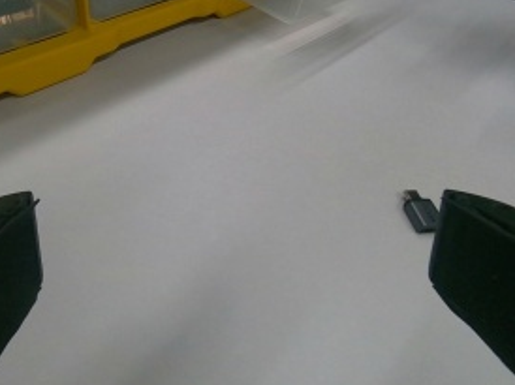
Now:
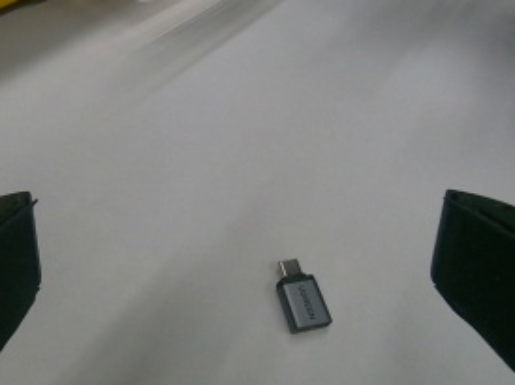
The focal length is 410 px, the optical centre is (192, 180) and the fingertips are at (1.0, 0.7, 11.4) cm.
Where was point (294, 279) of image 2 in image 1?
[417, 200]
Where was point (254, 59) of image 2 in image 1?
[365, 70]
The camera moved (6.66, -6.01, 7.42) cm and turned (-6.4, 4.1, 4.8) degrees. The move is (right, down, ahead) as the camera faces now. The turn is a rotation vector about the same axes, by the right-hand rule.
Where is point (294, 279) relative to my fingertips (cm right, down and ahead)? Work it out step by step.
In image 1: (417, 200)
Lens distortion: small
With the camera's turn undone = (417, 200) rotated by (6.4, -4.1, -4.8) degrees = (380, 137)
Shift in y = 137 - 279 = -142 px
Pixels from centre = 137 - 180 = -43 px
Depth = (focal length * move down - pixels from centre * move ahead) / shift = (410 * (-6.01) - (-43) * 7.42) / (-142) = (-2464.1 - (-319.06)) / (-142) = -2145.04 / (-142) = 15.1 cm
Right of the camera = (x - centre x) * depth / focal length = (294 - 192) * 15.1 / 410 = 3.8 cm
Down from the camera = (y - centre y) * depth / focal length = (279 - 180) * 15.1 / 410 = 3.6 cm
Offset = (right, down, depth) - fingertips = (3.8, 3.6, 15.1) - (1.0, 0.7, 11.4) = (2.8, 2.9, 3.7) cm
Between the fingers? no
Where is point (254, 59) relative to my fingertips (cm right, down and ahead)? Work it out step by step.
In image 1: (365, 70)
Lens distortion: small
With the camera's turn undone = (365, 70) rotated by (6.4, -4.1, -4.8) degrees = (326, 10)
Shift in x = 326 - 254 = 72 px
Pixels from centre = 326 - 192 = 134 px
Depth = (focal length * move right - pixels from centre * move ahead) / shift = (410 * 6.66 - 134 * 7.42) / 72 = (2730.6 - 994.28) / 72 = 1736.32 / 72 = 24.1 cm
Right of the camera = (x - centre x) * depth / focal length = (254 - 192) * 24.1 / 410 = 3.6 cm
Down from the camera = (y - centre y) * depth / focal length = (59 - 180) * 24.1 / 410 = -7.1 cm
Offset = (right, down, depth) - fingertips = (3.6, -7.1, 24.1) - (1.0, 0.7, 11.4) = (2.6, -7.8, 12.7) cm
Between the fingers? no
